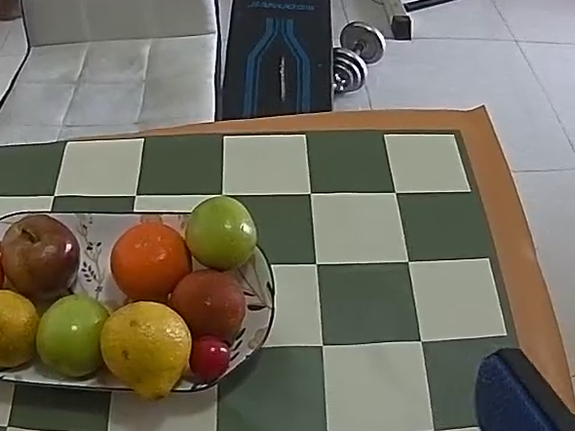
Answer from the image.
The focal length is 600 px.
Input: Is the reddish fruit located at (211,300) sitting left or right of the dark red apple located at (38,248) in the photo?
Output: Right
Input: Does the width of the reddish fruit located at (211,300) fall short of 2.7 centimeters?
Output: No
